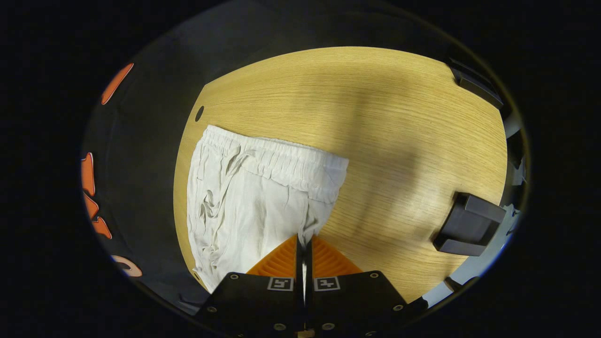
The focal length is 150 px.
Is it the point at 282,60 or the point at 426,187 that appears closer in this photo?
the point at 426,187

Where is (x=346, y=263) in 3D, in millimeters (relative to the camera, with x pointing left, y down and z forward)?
(-33, 74, 87)

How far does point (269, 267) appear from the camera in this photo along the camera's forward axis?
0.085m

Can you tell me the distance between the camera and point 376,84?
123 mm

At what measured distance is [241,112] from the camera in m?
0.229

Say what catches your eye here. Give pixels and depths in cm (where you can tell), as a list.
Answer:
- table (375, 117): 12.5 cm
- gathered elastic waist (277, 160): 17.0 cm
- trousers (244, 202): 18.8 cm
- dark block (470, 225)

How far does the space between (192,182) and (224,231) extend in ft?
0.548

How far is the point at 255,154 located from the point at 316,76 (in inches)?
5.73

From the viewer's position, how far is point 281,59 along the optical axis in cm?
20.3

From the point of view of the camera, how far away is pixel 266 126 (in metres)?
0.193

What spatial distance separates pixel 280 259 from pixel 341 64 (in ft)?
0.827

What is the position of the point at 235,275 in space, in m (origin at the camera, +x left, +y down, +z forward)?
(0.040, 0.070, 0.063)

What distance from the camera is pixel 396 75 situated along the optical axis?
0.358 feet

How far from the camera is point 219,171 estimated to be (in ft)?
0.750

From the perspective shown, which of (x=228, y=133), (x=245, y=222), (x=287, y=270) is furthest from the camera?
(x=228, y=133)

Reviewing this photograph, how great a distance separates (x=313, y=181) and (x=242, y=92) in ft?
0.812

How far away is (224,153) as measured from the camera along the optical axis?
8.78 inches
